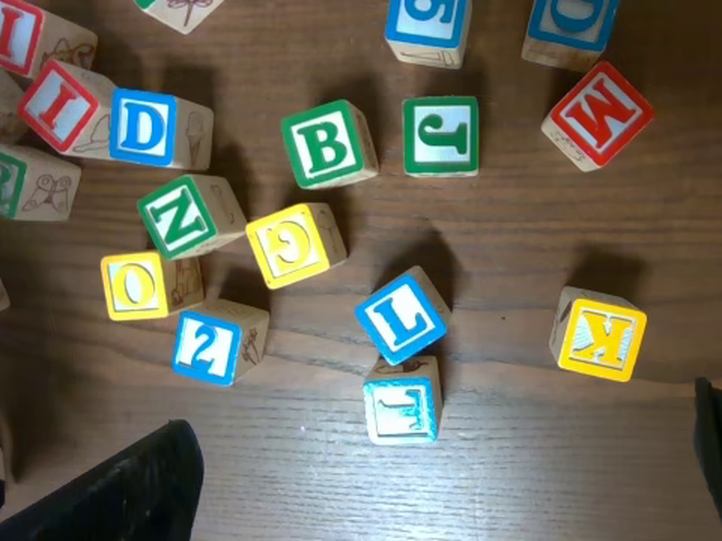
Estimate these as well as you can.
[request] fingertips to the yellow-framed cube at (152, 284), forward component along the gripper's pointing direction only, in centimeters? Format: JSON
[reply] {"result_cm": 12.0}
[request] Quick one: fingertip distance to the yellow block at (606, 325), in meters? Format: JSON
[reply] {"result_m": 0.126}
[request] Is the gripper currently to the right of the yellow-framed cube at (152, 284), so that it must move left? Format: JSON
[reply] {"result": true}
